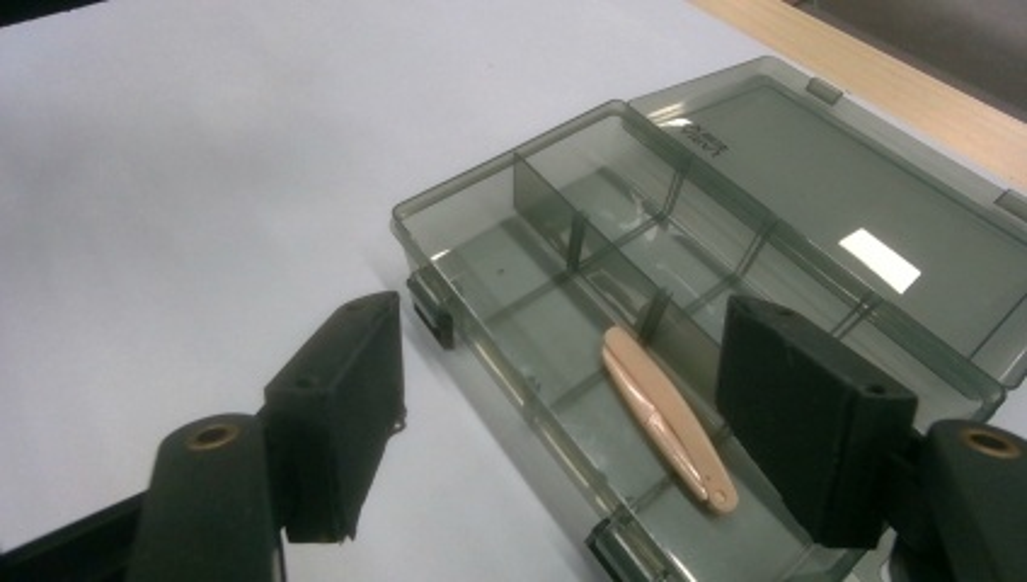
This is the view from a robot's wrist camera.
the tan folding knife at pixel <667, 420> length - 3.1 inches
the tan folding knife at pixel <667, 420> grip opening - 0.7 inches
